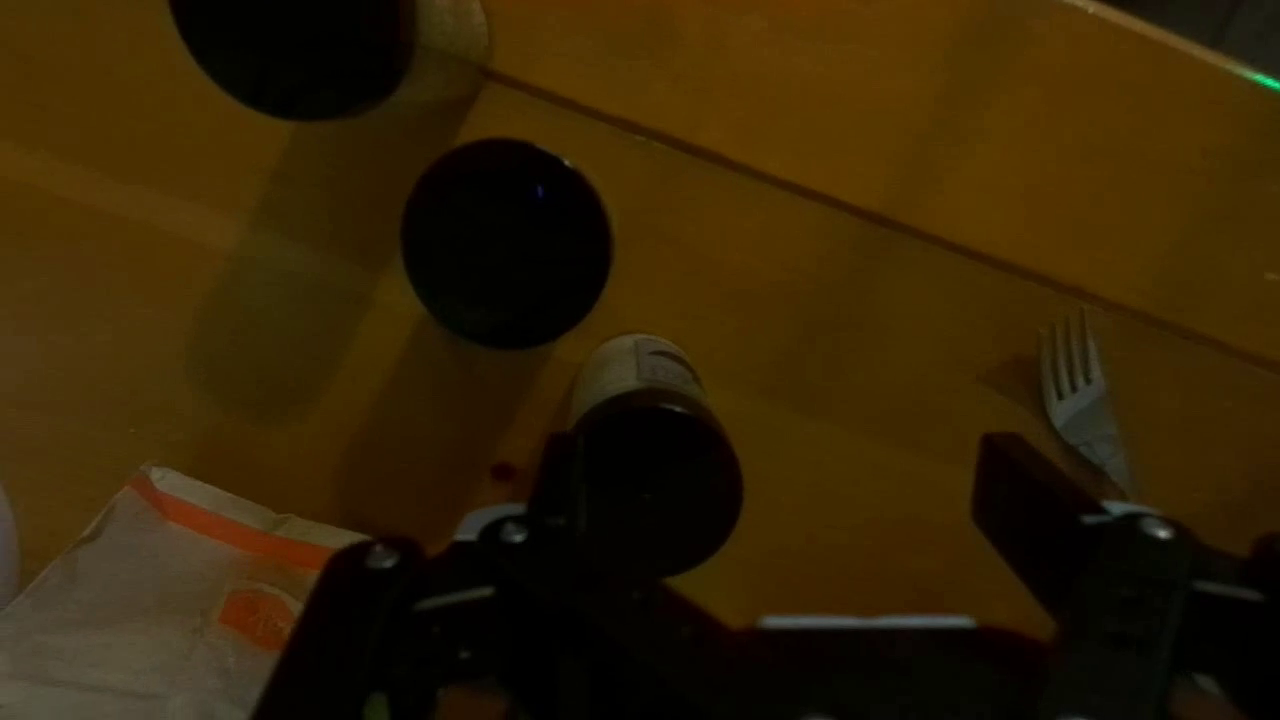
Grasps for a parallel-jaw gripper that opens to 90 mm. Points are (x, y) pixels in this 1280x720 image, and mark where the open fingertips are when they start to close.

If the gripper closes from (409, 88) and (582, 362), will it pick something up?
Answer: No

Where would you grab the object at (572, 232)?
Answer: [[451, 112], [596, 348]]

